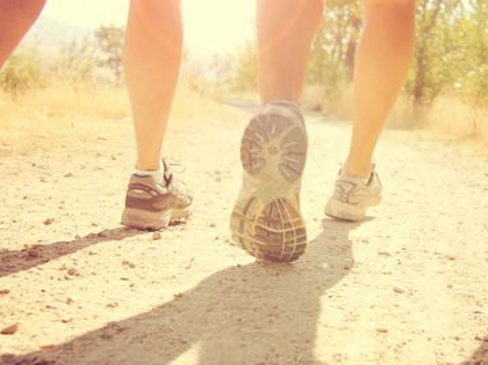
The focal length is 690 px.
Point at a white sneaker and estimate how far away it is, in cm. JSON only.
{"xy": [272, 185], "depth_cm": 117.0}
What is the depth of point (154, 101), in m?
1.534
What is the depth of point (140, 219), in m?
1.469
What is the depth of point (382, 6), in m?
1.689
